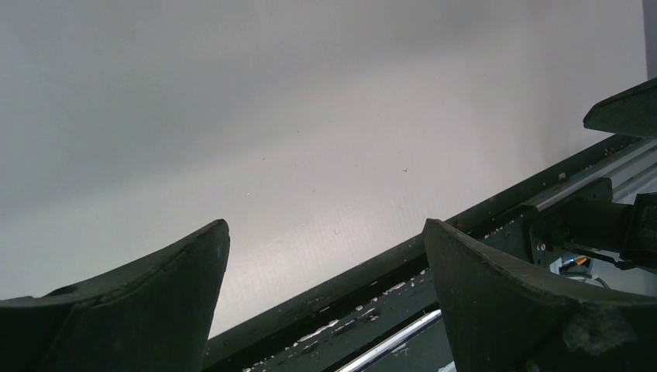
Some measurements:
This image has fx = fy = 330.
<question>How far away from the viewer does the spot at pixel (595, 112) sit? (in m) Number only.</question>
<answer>0.177</answer>
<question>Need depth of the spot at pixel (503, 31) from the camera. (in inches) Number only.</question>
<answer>15.2</answer>
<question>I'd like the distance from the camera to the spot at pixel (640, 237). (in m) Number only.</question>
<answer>0.360</answer>
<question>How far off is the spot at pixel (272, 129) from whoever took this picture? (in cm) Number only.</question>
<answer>27.3</answer>
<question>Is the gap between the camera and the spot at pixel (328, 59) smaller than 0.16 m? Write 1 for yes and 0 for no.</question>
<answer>0</answer>
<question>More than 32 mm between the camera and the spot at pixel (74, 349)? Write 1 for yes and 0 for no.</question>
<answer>1</answer>
